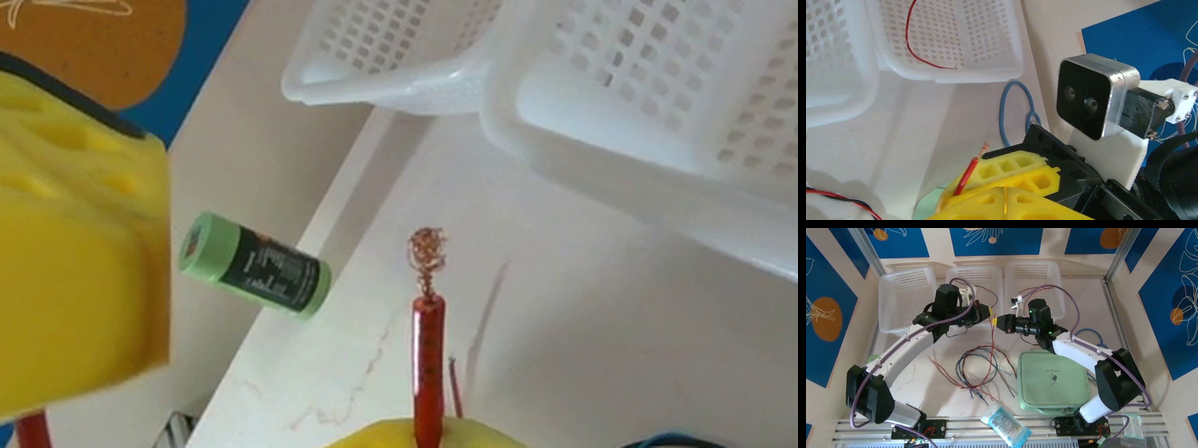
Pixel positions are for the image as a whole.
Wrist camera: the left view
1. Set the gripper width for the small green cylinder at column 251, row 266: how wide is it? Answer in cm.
4.6 cm.
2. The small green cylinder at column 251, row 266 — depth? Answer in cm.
55.0 cm.
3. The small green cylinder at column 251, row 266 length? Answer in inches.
4.5 in.
